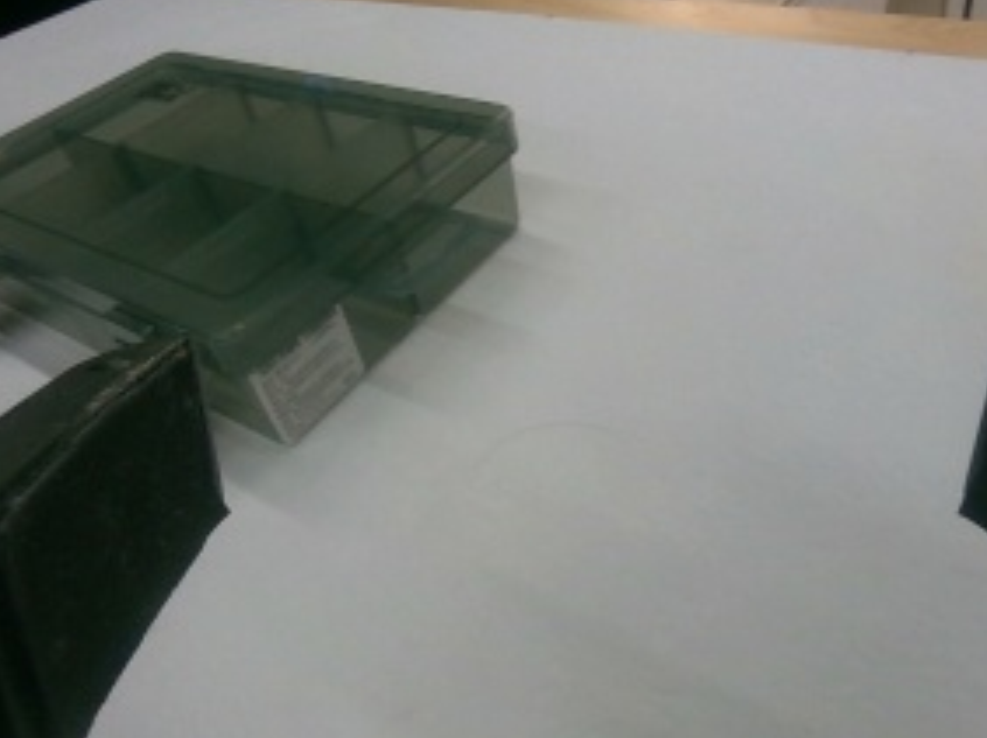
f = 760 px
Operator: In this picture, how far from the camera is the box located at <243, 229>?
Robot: 24.2 cm.
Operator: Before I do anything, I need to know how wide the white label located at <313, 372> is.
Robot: 3.4 cm.
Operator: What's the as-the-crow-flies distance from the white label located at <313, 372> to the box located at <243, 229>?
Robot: 5.7 cm.
